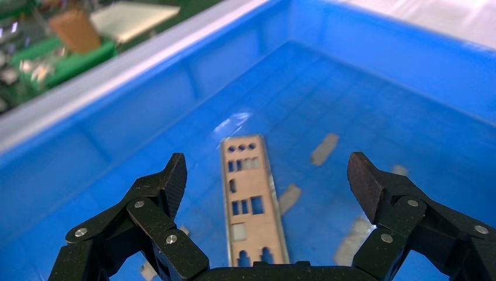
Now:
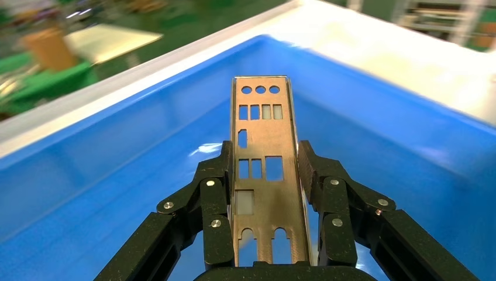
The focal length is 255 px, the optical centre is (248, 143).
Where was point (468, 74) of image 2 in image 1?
out of view
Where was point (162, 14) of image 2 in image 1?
out of view
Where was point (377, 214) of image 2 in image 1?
on the gripper
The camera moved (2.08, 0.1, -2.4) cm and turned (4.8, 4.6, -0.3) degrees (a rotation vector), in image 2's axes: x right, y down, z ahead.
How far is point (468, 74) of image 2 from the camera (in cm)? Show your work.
Same point in image 1: out of view, so can't triangulate
Depth by eye ≈ 47.1 cm
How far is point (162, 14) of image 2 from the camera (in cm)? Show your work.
Same point in image 1: out of view, so can't triangulate
Depth by eye ≈ 324.4 cm
